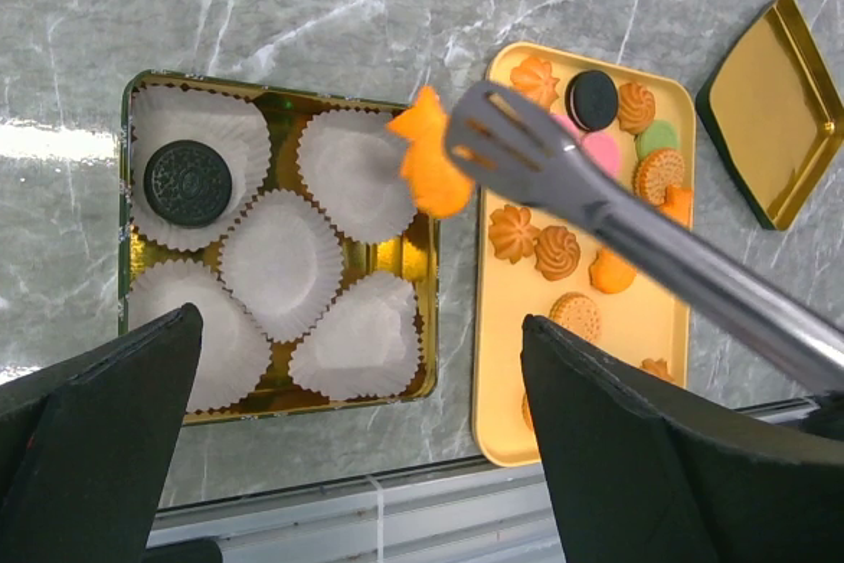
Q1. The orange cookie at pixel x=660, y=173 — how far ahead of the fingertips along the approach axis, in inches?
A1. About 10.4 inches.

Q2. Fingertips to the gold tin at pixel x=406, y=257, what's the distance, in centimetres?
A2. About 20.2 centimetres.

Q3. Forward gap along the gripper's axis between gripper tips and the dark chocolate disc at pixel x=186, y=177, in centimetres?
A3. About 13.7 centimetres.

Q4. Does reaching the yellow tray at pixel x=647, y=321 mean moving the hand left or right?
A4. Right.

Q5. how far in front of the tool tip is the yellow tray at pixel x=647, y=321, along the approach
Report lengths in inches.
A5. About 7.3 inches.

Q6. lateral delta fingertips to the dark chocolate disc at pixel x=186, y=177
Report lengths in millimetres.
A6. Left by 98 millimetres.

